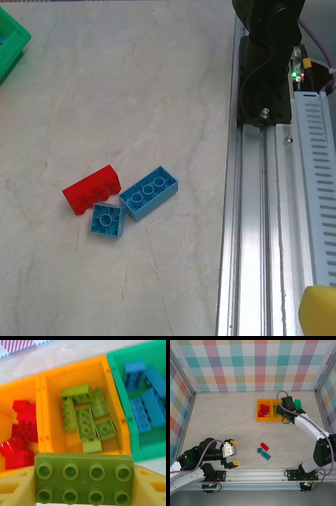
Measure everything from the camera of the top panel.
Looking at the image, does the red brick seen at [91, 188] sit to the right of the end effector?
No

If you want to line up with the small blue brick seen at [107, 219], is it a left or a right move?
Left

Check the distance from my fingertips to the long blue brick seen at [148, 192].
0.265 m

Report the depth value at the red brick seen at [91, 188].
0.345 m

